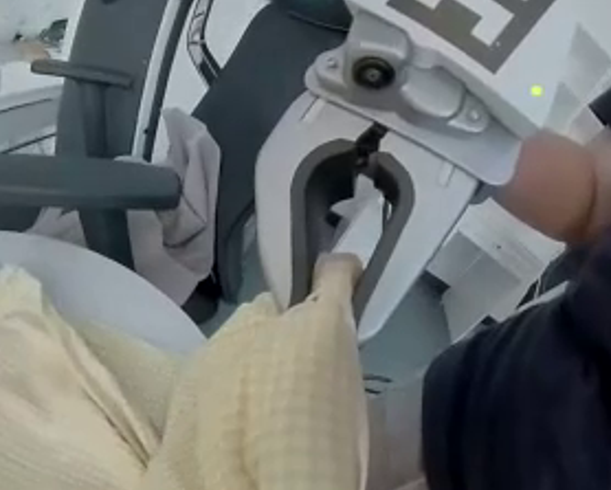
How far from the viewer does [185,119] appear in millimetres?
702

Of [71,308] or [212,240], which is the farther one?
[212,240]

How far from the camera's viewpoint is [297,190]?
0.164 m

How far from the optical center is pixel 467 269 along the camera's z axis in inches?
93.24

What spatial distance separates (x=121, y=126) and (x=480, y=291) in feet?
6.994

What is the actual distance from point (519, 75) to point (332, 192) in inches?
4.09

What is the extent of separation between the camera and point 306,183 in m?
0.164

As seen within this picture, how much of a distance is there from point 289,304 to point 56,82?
1640 mm

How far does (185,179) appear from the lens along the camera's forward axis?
693mm

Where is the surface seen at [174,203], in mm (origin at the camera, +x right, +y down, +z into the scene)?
(-162, -57, 415)

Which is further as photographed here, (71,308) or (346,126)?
(71,308)

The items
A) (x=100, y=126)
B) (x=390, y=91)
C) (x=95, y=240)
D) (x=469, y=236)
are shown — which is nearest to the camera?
(x=390, y=91)

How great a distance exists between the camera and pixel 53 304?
269 mm

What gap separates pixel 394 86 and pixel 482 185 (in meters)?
0.058

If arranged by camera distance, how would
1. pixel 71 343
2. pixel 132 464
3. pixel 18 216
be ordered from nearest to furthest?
pixel 132 464, pixel 71 343, pixel 18 216

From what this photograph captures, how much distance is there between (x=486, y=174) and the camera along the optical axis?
0.473ft

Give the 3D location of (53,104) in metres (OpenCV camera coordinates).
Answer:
(-1.040, -0.670, 1.257)

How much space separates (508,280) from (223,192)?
1.858m

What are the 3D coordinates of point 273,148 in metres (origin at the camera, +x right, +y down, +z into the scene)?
(-0.015, -0.048, 0.169)

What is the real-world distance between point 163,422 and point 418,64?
0.930 ft

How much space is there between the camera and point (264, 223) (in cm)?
16.6

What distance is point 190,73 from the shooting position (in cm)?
89.6

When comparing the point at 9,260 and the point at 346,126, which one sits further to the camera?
the point at 9,260
